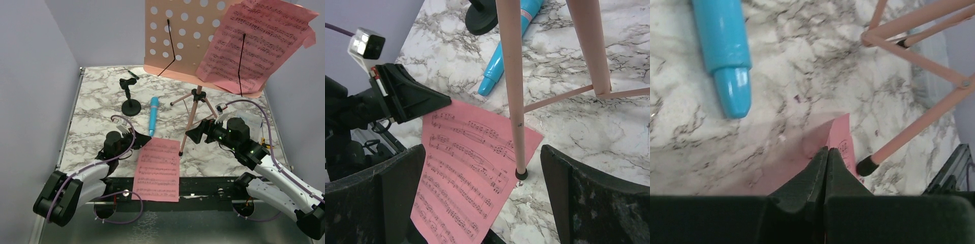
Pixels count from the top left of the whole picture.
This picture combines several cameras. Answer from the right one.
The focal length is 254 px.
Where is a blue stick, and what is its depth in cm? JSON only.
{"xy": [719, 21], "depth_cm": 17.2}
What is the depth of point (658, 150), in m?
0.155
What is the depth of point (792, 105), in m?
0.250
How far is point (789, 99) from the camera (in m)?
0.248
